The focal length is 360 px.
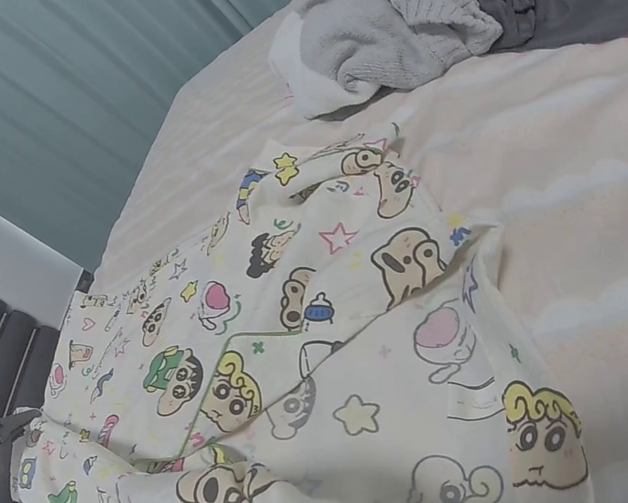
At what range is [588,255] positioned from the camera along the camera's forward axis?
162mm

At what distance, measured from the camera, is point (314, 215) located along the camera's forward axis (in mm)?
265

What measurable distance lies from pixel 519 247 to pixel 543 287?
0.03 metres

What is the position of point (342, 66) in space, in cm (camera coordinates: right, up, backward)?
(3.0, 17.9, -34.7)

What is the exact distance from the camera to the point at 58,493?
0.24 m

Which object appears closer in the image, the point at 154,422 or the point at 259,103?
the point at 154,422

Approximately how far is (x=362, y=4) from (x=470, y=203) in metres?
0.25

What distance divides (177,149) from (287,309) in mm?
610

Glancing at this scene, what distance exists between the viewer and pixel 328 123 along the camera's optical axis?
15.36 inches

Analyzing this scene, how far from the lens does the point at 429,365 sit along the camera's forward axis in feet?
0.55

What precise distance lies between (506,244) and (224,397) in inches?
7.14

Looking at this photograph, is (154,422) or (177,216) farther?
(177,216)

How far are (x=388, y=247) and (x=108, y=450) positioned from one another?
0.28 meters

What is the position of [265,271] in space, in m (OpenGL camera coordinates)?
(-0.038, -0.016, -0.292)

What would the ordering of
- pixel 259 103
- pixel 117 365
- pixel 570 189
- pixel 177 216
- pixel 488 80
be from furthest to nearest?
pixel 259 103 > pixel 177 216 > pixel 117 365 > pixel 488 80 > pixel 570 189

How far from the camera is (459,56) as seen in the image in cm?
32.2

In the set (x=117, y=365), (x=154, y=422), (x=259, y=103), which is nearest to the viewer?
(x=154, y=422)

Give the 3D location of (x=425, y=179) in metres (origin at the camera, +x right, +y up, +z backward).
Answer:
(0.075, 0.049, -0.246)

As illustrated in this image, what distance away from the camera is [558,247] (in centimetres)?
17.4

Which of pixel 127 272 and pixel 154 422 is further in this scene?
pixel 127 272

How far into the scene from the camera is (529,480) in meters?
0.10

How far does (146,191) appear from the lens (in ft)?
2.31

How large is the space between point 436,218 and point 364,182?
0.09 m
